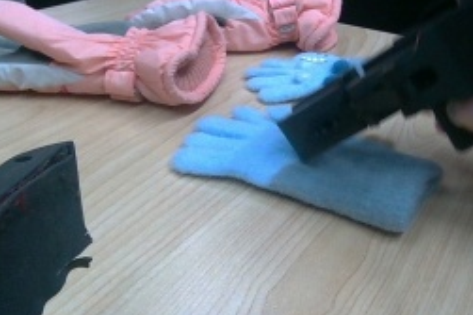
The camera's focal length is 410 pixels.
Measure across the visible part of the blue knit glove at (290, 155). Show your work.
Physical size ≈ 13.1 cm
Edges: (196, 129), (429, 194)
Size in the image = √((429 - 196)² + (194 - 129)²) = 242 px
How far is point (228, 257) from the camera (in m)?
0.171
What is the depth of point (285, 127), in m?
0.197
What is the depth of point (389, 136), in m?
0.254
